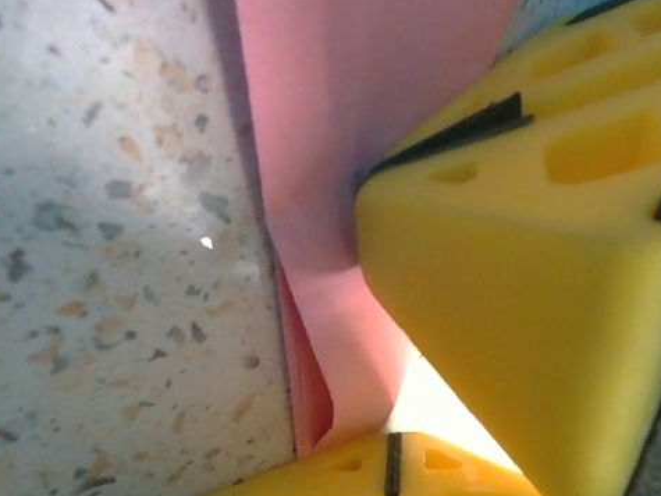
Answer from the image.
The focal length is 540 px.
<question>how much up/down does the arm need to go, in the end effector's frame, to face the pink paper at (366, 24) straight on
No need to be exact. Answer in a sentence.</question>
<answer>Relative to where the jaws point in the wrist view, the pink paper at (366, 24) is 0.07 metres up.</answer>
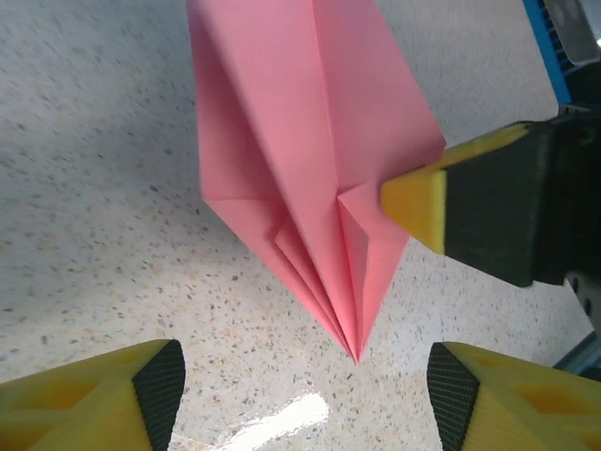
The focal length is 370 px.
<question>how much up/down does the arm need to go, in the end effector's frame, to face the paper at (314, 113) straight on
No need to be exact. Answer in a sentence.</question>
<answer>Relative to where the jaws point in the wrist view, the paper at (314, 113) is 0.04 metres up.</answer>
